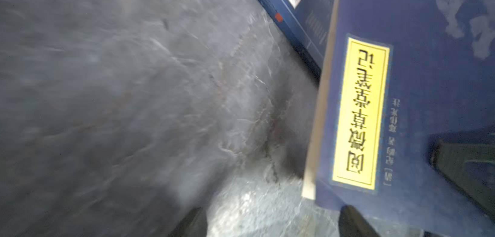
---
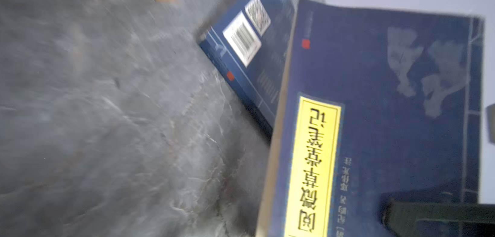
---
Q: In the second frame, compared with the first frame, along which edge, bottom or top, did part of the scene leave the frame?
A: Bottom
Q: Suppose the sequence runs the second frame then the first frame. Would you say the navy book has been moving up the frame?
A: Yes
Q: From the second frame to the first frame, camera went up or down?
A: Down
